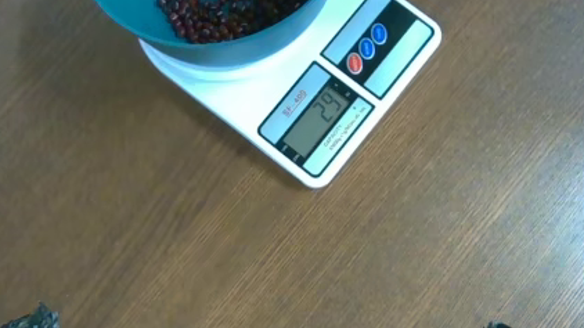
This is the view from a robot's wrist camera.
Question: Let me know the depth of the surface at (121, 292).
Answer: Approximately 32.0 centimeters.

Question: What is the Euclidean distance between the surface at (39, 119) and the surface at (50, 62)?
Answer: Around 5.1 centimeters, point to point.

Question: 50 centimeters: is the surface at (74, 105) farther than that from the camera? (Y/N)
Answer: N

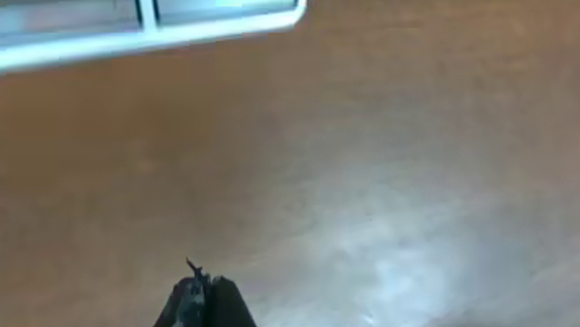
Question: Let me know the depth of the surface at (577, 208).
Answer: Approximately 35.9 centimeters.

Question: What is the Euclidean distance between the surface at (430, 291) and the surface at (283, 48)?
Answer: Around 15.2 centimeters, point to point.

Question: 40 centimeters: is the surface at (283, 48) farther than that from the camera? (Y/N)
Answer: N

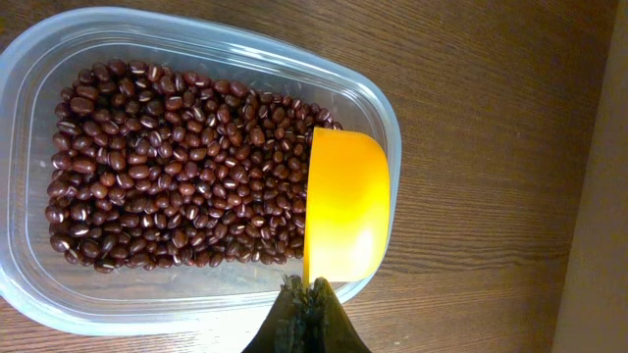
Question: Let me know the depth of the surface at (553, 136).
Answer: Approximately 36.0 centimeters.

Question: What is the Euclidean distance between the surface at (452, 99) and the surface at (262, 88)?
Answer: Around 19.4 centimeters, point to point.

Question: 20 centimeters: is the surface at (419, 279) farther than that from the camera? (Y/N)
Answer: Y

